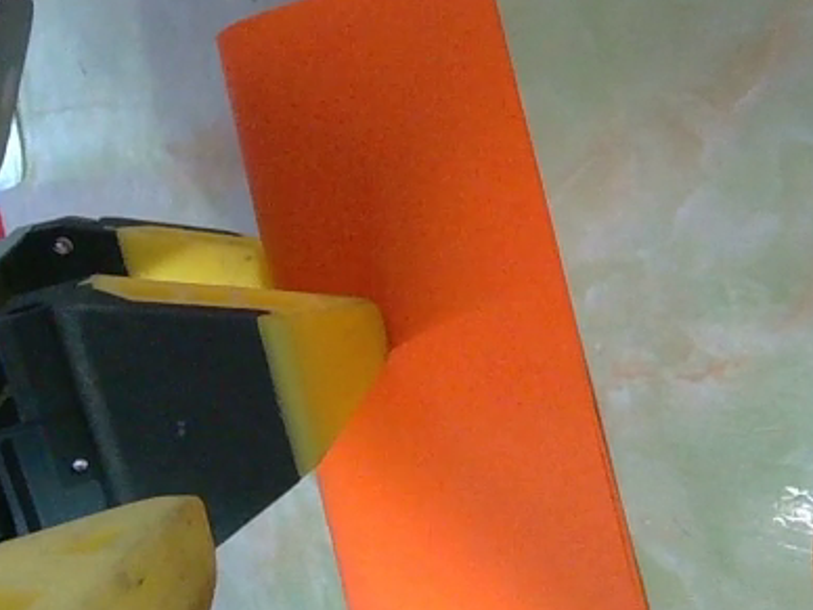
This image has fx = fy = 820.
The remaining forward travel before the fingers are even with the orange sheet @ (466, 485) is 0.08 m.
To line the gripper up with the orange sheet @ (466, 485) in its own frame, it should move 0.01 m to the left and 0.07 m down.
